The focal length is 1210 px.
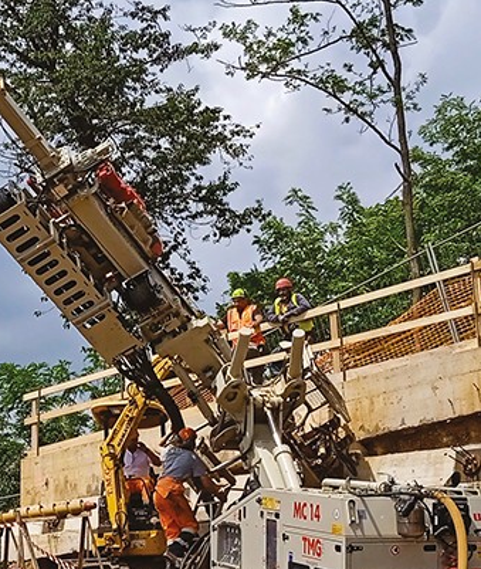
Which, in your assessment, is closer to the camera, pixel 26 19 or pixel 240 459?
pixel 240 459

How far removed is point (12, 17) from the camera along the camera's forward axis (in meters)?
26.6

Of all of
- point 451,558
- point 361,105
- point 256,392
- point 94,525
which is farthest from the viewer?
point 361,105

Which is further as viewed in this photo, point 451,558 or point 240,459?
point 240,459

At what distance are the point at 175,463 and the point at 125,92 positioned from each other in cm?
1529

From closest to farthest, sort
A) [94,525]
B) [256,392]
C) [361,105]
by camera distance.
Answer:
[256,392] → [94,525] → [361,105]

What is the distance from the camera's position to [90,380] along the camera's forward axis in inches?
811

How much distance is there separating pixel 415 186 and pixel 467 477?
18860 millimetres

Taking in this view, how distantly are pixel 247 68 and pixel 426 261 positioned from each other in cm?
552

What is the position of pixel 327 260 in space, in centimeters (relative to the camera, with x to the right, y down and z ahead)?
(232, -64, 3259)

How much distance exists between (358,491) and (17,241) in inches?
178

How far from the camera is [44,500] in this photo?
21.4 meters

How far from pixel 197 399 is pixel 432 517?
13.5 feet

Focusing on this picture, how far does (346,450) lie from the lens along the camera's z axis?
11173 mm

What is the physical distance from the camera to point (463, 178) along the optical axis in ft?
94.8

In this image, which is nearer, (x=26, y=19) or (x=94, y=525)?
(x=94, y=525)

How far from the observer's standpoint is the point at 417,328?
14346mm

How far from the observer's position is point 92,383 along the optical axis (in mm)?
22739

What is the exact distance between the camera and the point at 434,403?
43.8ft

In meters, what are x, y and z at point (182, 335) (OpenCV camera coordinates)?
(-0.56, 0.50, 11.91)

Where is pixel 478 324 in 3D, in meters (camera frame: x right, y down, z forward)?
(2.62, 0.43, 13.19)

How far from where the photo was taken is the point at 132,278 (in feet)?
38.9

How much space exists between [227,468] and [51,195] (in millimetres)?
3141
